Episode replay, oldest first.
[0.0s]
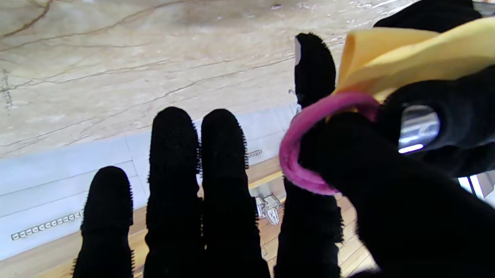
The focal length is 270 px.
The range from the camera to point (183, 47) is 215 mm.
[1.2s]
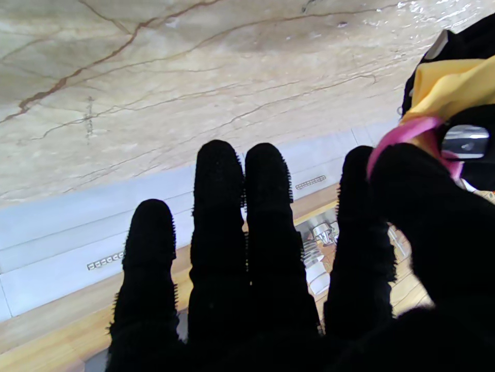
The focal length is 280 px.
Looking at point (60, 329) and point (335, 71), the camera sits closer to point (335, 71).
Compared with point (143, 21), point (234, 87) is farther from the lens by 100 mm.
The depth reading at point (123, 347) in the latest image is 93 mm.
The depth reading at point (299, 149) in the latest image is 570 mm.
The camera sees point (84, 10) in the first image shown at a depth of 138 mm.
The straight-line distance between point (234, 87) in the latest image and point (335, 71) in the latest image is 114 mm.
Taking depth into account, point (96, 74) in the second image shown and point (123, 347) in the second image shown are 148 mm apart.
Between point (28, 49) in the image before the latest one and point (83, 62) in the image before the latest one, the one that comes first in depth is point (28, 49) in the image before the latest one.
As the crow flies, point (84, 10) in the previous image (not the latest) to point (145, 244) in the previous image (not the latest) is 346 mm.
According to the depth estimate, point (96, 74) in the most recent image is 172 mm from the camera.
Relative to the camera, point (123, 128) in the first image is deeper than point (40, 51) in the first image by 215 mm.
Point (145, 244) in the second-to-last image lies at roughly 391 mm from the camera.
